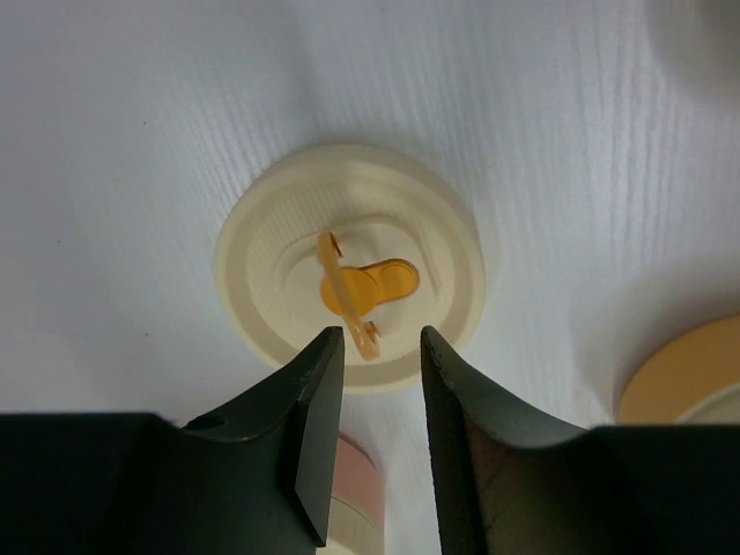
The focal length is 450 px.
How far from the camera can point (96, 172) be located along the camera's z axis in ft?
0.634

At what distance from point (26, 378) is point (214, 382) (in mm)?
115

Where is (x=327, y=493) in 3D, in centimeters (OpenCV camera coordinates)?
(-1.1, 5.0, 10.6)

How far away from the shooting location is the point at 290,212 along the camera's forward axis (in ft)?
0.592

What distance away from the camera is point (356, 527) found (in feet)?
0.734

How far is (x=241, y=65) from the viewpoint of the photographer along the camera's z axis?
0.167 m

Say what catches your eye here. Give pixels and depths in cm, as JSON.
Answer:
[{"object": "cream lid", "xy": [347, 260], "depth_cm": 18.7}]

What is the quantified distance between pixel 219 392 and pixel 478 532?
0.218 metres

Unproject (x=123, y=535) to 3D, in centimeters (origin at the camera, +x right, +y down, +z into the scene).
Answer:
(-1.8, 1.8, 3.1)

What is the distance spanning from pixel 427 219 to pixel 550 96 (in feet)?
0.207

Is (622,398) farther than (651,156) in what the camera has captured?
Yes

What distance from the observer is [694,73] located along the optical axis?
157 mm

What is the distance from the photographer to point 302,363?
108 mm

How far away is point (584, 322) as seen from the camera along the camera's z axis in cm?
21.2

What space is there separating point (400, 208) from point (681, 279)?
0.426ft

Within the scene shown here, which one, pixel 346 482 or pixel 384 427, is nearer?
pixel 346 482

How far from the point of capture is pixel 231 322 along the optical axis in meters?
0.208

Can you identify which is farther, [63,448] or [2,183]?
[2,183]
